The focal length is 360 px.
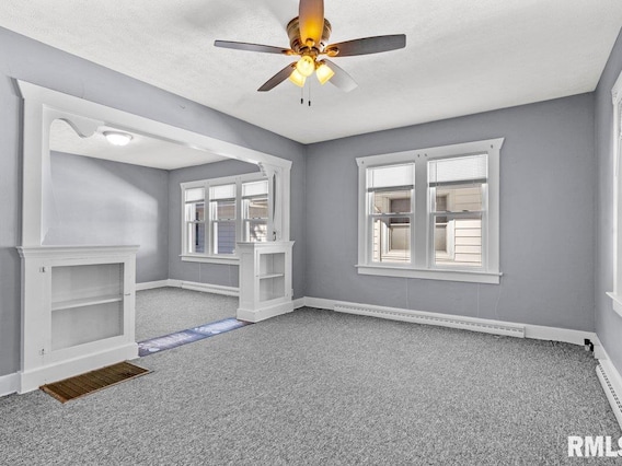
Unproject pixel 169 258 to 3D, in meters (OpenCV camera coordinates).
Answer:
(-3.29, 0.60, 8.22)

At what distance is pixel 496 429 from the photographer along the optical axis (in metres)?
2.19

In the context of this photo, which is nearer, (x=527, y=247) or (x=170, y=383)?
(x=170, y=383)

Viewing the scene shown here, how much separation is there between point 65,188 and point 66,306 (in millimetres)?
4628

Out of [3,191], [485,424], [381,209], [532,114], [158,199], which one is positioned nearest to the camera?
[485,424]

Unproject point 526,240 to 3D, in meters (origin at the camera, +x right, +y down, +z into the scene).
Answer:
(2.55, 0.08, 4.26)

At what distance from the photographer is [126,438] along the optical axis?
6.81 ft

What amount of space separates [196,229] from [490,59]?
21.5 ft

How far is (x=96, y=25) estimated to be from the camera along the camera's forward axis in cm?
269

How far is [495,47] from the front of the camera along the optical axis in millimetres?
3024

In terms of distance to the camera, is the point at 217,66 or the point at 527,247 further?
the point at 527,247

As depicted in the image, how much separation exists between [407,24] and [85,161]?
6638 mm

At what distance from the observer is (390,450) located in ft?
6.50

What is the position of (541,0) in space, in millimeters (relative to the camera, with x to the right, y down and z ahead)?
(1558, -1575, 2428)

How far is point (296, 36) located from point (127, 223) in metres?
6.41

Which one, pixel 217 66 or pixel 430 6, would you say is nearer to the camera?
pixel 430 6

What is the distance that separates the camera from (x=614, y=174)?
112 inches

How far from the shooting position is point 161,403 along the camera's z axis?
8.25 feet

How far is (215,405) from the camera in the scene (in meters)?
2.48

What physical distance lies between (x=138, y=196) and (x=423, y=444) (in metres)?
7.48

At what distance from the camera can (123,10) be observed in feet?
8.27

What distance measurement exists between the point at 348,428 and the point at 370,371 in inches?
37.7

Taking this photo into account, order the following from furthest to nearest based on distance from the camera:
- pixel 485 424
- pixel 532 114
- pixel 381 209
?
1. pixel 381 209
2. pixel 532 114
3. pixel 485 424
